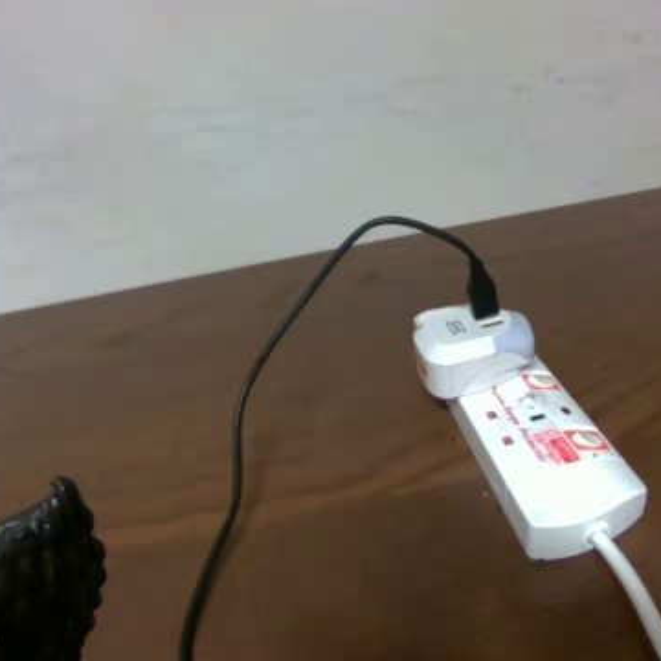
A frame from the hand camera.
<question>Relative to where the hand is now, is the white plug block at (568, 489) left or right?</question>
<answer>For the white plug block at (568, 489), it's right.</answer>
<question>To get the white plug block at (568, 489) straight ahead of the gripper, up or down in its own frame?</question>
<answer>Move the gripper down.</answer>
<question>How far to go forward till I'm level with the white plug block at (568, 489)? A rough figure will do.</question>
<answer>It's 0.15 m.</answer>
